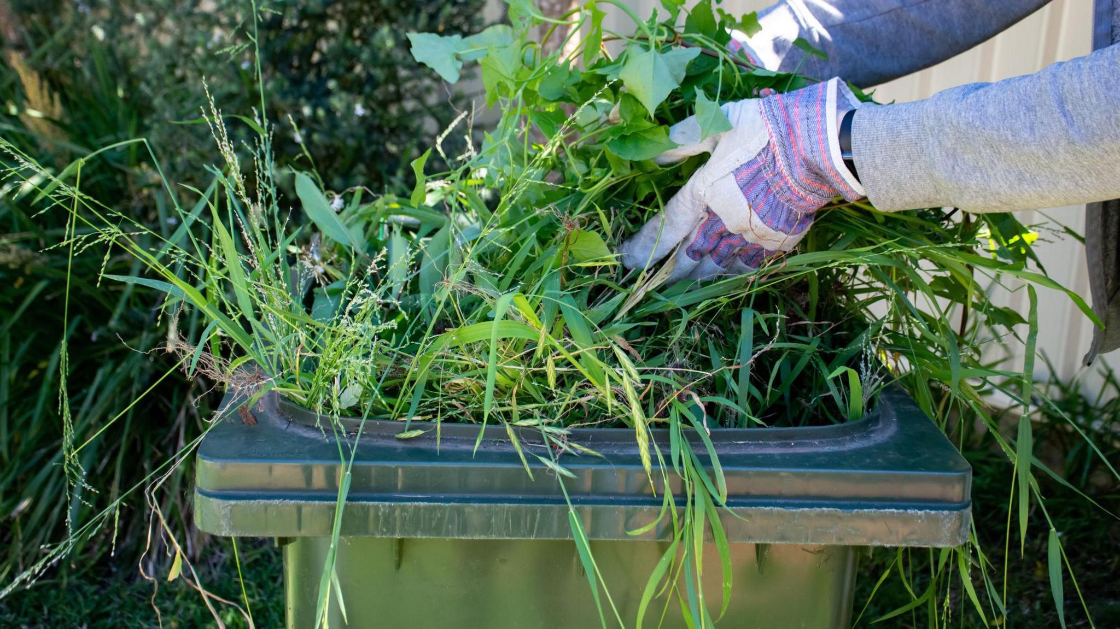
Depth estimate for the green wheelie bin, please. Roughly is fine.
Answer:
0.94 m
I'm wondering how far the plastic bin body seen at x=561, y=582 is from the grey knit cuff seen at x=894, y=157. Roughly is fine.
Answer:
0.41 m
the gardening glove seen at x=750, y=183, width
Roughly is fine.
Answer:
0.13 m
